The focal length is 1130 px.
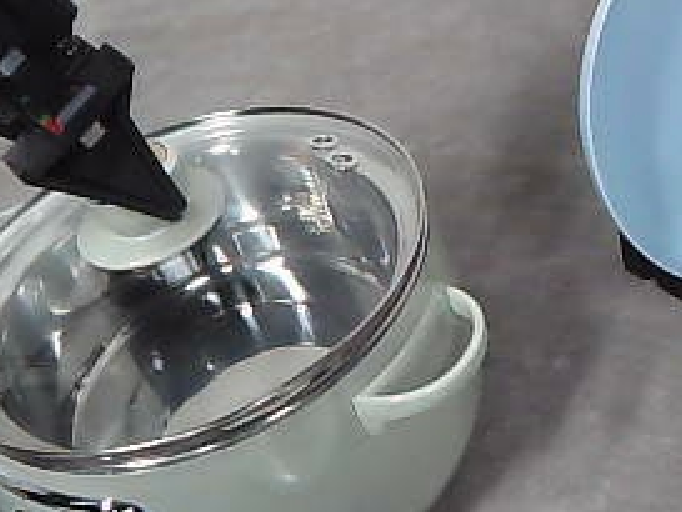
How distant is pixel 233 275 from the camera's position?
62.5cm

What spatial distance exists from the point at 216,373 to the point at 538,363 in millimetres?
181

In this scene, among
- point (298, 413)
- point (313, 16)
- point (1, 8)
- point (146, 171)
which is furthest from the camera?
point (313, 16)

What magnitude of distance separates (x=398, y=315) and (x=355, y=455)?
6.2cm

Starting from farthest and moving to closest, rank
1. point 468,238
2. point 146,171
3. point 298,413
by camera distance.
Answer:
point 468,238
point 146,171
point 298,413

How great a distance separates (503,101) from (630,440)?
0.316 m

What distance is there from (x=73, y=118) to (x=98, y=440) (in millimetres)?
210

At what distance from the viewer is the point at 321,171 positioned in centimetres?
57.6

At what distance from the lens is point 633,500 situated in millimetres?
530

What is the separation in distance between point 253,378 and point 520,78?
0.318m

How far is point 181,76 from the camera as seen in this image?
94.3 centimetres

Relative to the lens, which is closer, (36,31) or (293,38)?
(36,31)

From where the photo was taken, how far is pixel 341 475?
0.474 m

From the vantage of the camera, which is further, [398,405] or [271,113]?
[271,113]

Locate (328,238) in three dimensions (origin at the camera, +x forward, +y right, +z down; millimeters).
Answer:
(590, -6, -9)

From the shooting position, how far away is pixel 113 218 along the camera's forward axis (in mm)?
497

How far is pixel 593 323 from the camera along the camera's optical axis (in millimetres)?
619

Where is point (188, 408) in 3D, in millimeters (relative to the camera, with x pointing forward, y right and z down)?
(621, -84, 84)

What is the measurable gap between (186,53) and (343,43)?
14.5 cm

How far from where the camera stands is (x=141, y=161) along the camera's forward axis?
18.87 inches

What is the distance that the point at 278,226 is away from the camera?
0.605 metres

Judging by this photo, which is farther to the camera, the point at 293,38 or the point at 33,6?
the point at 293,38

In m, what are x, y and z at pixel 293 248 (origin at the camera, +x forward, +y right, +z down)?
(0.609, -0.026, -0.004)
